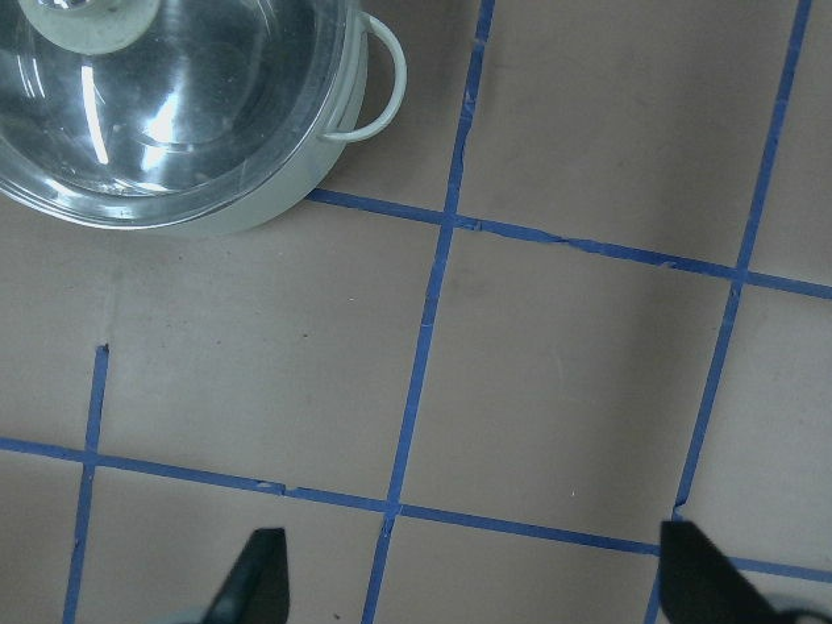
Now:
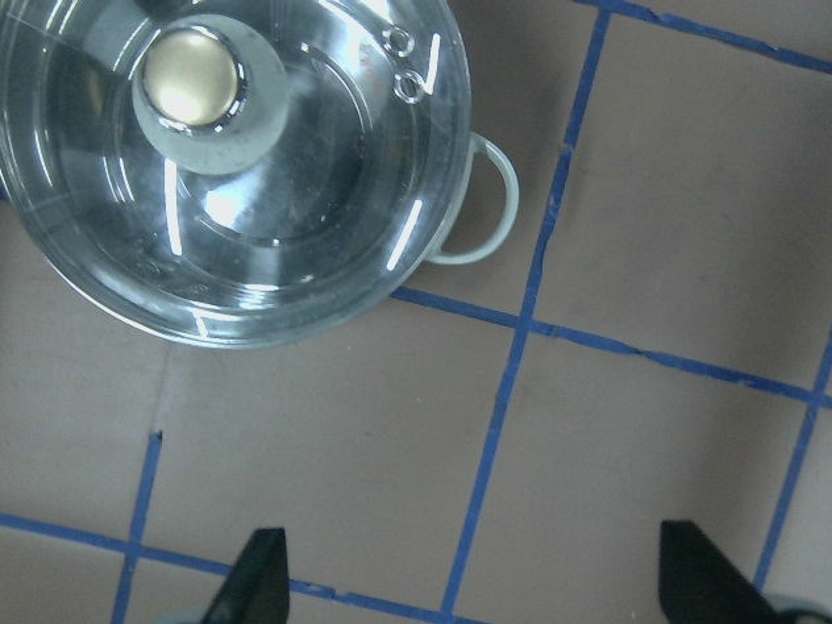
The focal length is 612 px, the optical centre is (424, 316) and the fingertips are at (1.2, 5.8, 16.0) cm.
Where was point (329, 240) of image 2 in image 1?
[243, 139]
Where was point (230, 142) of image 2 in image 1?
[108, 21]
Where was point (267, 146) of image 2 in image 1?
[145, 23]
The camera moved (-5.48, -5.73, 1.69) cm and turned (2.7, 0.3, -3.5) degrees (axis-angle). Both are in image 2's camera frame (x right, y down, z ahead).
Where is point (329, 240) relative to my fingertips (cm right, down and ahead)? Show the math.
Match in image 1: (243, 139)
Lens distortion: small
Corrected for the turn = (243, 139) rotated by (-2.7, -0.3, 3.5) degrees = (252, 159)
Parallax in y = 159 - 240 = -81 px
Pixels from centre = 159 - 316 = -157 px
Depth = (focal length * move down - pixels from centre * move ahead) / parallax = (612 * (-5.73) - (-157) * 1.69) / (-81) = (-3506.76 - (-265.33)) / (-81) = -3241.43 / (-81) = 40.0 cm
Right of the camera = (x - centre x) * depth / focal length = (329 - 424) * 40.0 / 612 = -6.2 cm
Down from the camera = (y - centre y) * depth / focal length = (240 - 316) * 40.0 / 612 = -5.0 cm
From the fingertips = (right, down, depth) - fingertips = (-6.2, -5.0, 40.0) - (1.2, 5.8, 16.0) = (-7.4, -10.8, 24.0) cm
If I closed now, would that point be between the fingertips? no
